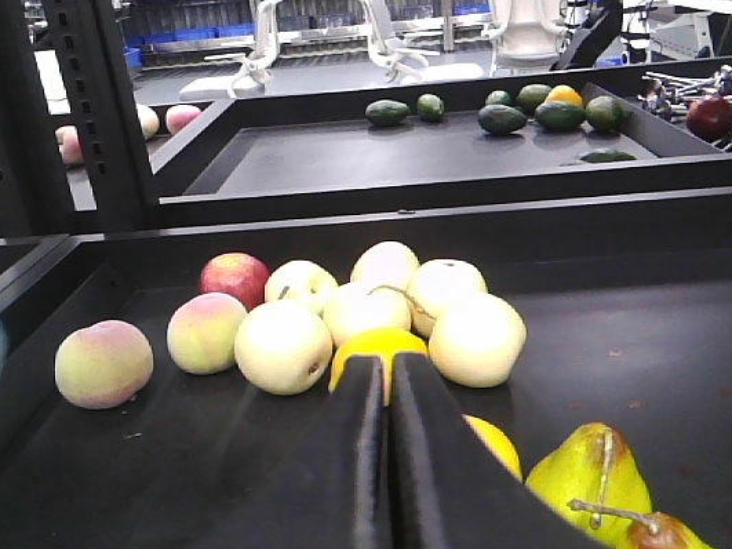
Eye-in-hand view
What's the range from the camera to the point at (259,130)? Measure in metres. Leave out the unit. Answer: 1.561
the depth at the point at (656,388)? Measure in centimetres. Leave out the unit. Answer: 57.8
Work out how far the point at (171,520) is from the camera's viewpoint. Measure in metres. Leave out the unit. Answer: 0.507
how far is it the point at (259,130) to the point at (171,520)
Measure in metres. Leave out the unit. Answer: 1.175
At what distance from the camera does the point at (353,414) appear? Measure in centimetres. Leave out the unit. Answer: 9.4
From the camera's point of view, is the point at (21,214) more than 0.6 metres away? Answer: yes
